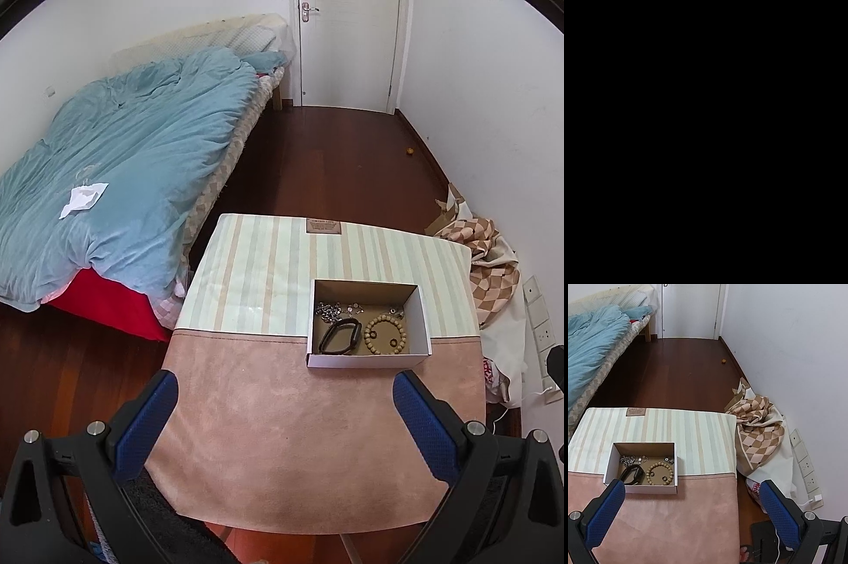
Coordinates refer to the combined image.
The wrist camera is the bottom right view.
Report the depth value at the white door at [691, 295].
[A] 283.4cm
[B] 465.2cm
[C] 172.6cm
[C] 172.6cm
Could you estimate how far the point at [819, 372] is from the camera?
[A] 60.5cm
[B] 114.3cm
[A] 60.5cm
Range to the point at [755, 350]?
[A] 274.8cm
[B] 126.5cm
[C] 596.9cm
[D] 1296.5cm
[B] 126.5cm
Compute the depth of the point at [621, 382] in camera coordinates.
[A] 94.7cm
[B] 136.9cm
[B] 136.9cm
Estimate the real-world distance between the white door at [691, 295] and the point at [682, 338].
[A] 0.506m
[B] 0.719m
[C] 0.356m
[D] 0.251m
[B] 0.719m
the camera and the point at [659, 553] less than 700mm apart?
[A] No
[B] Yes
[B] Yes
